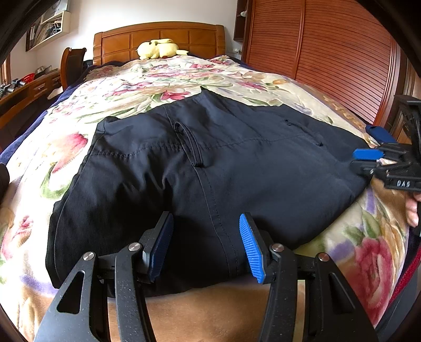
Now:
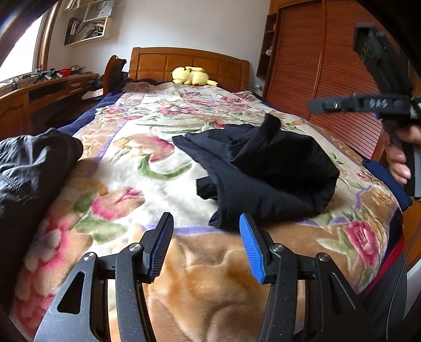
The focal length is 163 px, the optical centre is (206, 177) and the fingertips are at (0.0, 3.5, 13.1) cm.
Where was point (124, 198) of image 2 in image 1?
[17, 233]
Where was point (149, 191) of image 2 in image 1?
[39, 219]
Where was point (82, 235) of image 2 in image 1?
out of view
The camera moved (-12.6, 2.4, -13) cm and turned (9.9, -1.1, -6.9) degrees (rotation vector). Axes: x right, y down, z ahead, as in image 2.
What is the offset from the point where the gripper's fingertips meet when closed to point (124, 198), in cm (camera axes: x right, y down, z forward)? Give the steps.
Same point in image 1: (17, 233)
Lens distortion: too large to triangulate
Depth ≈ 20.7 cm
Right of the camera ≈ -11.5 cm
Down from the camera ≈ 3.0 cm
From the fingertips = (right, down, depth) − fingertips = (-11.5, 3.0, 20.7) − (0.0, 3.5, 13.1) = (-11.5, -0.5, 7.6) cm
Between the fingers? no
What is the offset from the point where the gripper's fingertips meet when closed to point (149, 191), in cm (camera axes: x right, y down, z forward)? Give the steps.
Same point in image 1: (39, 219)
Lens distortion: too large to triangulate
Depth ≈ 23.1 cm
Right of the camera ≈ -8.3 cm
Down from the camera ≈ 2.2 cm
From the fingertips = (right, down, depth) − fingertips = (-8.3, 2.2, 23.1) − (0.0, 3.5, 13.1) = (-8.3, -1.3, 10.0) cm
Between the fingers? no
